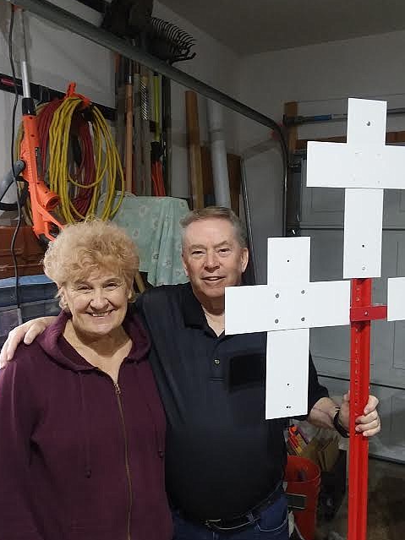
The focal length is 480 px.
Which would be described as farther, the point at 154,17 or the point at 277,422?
the point at 154,17

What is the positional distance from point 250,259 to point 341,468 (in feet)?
4.71

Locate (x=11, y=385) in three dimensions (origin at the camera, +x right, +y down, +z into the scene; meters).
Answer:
(-0.41, 0.25, 1.04)

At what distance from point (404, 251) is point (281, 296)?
235cm

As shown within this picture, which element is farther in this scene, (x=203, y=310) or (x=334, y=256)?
(x=334, y=256)

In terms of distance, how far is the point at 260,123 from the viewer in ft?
10.6

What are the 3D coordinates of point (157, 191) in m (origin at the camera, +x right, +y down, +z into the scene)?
(-0.24, -0.42, 2.57)

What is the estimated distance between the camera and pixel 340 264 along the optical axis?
3313 millimetres

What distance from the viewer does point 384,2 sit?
2630mm

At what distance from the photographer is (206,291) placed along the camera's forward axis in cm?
125

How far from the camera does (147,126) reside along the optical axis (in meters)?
2.41

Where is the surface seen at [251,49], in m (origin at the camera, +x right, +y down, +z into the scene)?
(0.35, -1.59, 3.44)

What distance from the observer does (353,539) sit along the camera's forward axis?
120 centimetres

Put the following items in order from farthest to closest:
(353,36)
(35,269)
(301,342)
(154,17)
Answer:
(353,36) → (154,17) → (35,269) → (301,342)

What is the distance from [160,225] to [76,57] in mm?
923

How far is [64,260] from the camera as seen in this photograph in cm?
113

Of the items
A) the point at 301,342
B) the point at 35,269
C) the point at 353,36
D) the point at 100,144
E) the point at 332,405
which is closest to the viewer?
the point at 301,342

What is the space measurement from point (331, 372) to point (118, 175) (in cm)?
211

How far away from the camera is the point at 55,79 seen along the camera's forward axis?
7.04 ft

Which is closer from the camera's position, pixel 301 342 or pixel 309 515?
pixel 301 342

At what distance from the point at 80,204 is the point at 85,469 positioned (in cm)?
122

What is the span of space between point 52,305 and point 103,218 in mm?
476

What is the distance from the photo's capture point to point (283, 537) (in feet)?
4.40
